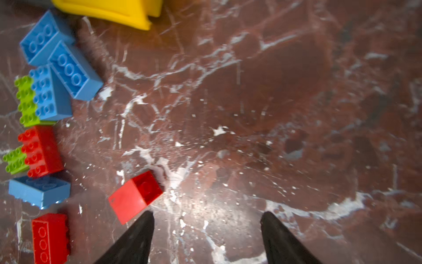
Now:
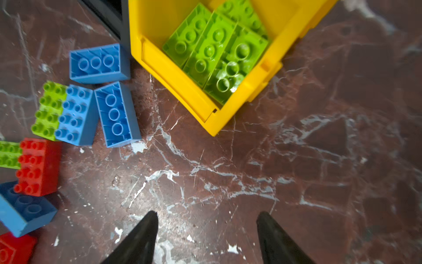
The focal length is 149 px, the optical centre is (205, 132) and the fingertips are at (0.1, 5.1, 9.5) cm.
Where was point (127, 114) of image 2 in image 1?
[78, 62]
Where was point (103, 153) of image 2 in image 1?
[83, 116]
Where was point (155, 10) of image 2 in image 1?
out of view
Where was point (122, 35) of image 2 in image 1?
out of view
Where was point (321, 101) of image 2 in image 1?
out of view
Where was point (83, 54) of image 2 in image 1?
[29, 38]
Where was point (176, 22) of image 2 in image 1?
out of view
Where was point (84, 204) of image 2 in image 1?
[87, 167]
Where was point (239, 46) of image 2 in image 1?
out of view
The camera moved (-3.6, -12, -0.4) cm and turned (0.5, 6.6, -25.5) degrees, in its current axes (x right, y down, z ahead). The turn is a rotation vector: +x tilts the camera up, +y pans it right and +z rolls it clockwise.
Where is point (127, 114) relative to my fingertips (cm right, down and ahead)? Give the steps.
In image 1: (78, 62)
Lens distortion: small
With the camera's turn undone = (78, 62) rotated by (-0.5, -6.6, 25.5) degrees = (95, 1)
Parallax in y = 1 - 114 = -113 px
Pixels from centre = 1 - 132 = -131 px
Depth = (focal length * move down - pixels from centre * move ahead) / parallax = (149 * (-12) - (-131) * (-0.4)) / (-113) = (-1788 - 52.4) / (-113) = -1840.4 / (-113) = 16.3 cm
Right of the camera = (x - centre x) * depth / focal length = (127 - 205) * 16.3 / 149 = -8.5 cm
Down from the camera = (y - centre y) * depth / focal length = (114 - 132) * 16.3 / 149 = -2.0 cm
From the fingertips = (right, down, depth) - fingertips = (-8.5, -2.0, 16.3) - (0.1, 5.1, 9.5) = (-8.6, -7.1, 6.8) cm
Between the fingers? no
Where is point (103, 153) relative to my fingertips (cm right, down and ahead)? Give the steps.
In image 1: (83, 116)
Lens distortion: small
With the camera's turn undone = (83, 116) rotated by (-0.5, -6.6, 25.5) degrees = (74, 56)
Parallax in y = 56 - 153 = -97 px
Pixels from centre = 56 - 132 = -76 px
Depth = (focal length * move down - pixels from centre * move ahead) / parallax = (149 * (-12) - (-76) * (-0.4)) / (-97) = (-1788 - 30.4) / (-97) = -1818.4 / (-97) = 18.7 cm
Right of the camera ≈ -12.9 cm
Down from the camera ≈ 2.4 cm
From the fingertips = (right, down, depth) - fingertips = (-12.9, 2.4, 18.7) - (0.1, 5.1, 9.5) = (-13.0, -2.7, 9.2) cm
Between the fingers? no
